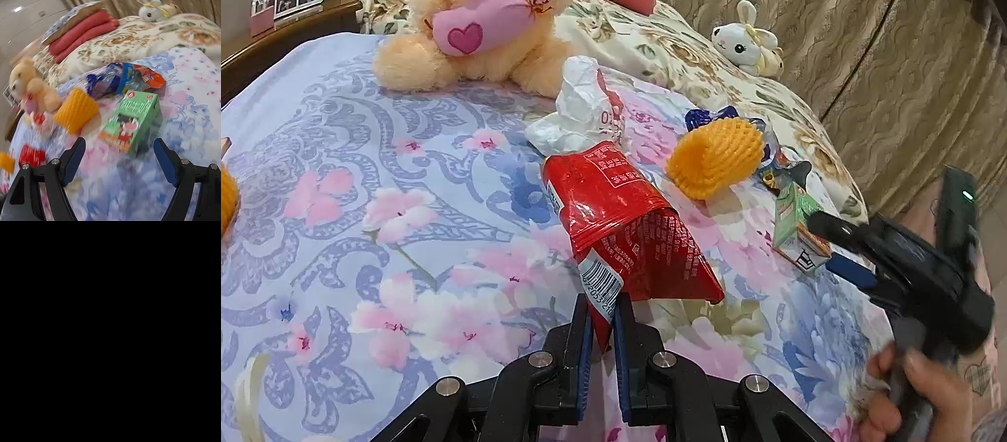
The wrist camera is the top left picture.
Tell me the distance from the viewpoint to the floral bedspread at pixel 206,122. Depth: 11.2 centimeters.
distance from the floral bedspread at pixel 206,122 to the green carton at pixel 132,119? Looks like 10.2 centimeters.
Could you tell me the width of the green carton at pixel 132,119? My estimate is 5.1 centimeters.
